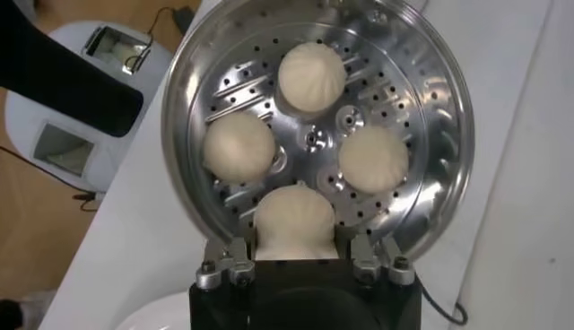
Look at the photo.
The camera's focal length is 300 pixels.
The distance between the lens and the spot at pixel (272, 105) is 34.7 cm.
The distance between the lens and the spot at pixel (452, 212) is 27.5 cm.
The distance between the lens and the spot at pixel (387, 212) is 33.4 cm.
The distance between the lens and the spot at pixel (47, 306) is 105.9 cm.
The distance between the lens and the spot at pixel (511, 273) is 49.2 cm.
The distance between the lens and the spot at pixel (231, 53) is 34.5 cm.
